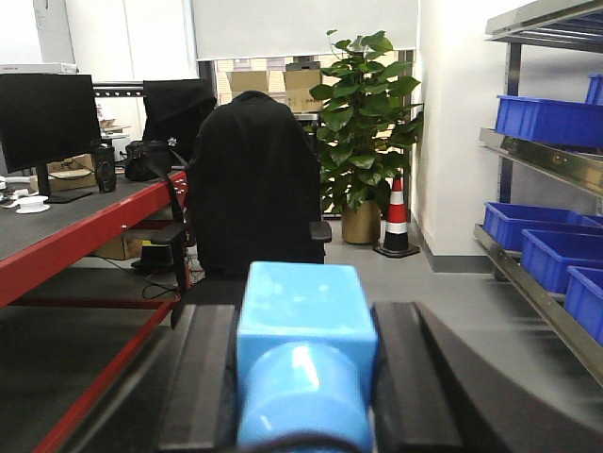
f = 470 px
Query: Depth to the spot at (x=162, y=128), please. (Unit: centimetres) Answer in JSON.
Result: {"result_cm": 241.1}
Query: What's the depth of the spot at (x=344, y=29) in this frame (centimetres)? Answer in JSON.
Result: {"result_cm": 345.0}
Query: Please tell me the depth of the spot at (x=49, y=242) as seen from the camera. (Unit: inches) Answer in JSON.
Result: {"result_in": 52.1}
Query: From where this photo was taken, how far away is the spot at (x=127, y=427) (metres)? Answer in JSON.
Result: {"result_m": 0.084}
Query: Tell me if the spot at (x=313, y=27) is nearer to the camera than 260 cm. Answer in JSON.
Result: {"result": false}
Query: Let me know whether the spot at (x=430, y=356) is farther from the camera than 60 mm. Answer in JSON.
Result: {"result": true}
